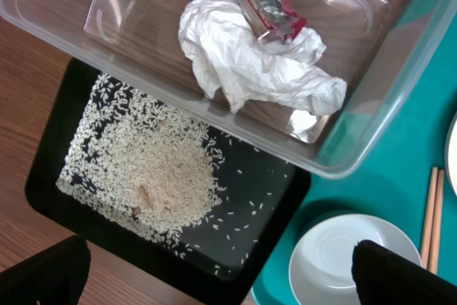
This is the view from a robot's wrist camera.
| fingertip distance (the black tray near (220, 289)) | 261 millimetres. |
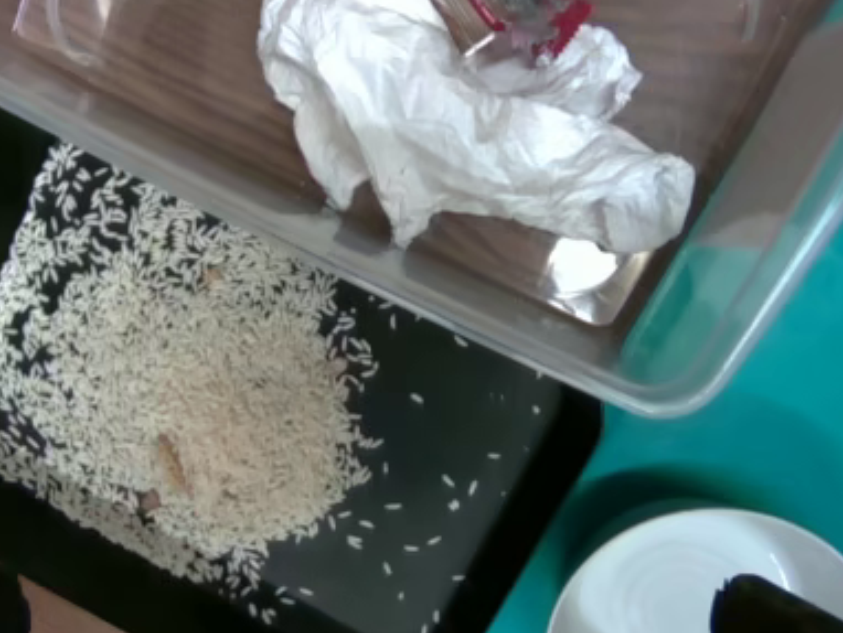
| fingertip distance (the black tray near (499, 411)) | 219 millimetres. |
